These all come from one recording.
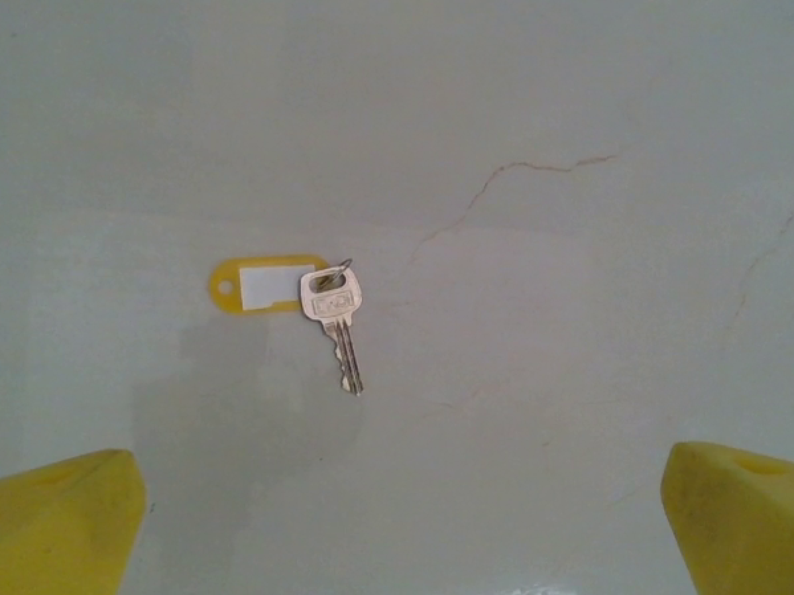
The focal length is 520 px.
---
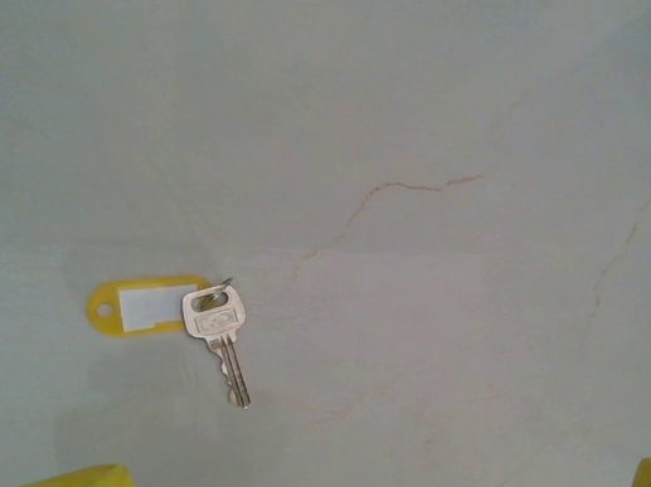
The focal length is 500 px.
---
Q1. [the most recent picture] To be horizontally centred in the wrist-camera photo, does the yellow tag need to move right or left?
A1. Right

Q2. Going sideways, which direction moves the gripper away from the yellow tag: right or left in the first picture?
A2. Right

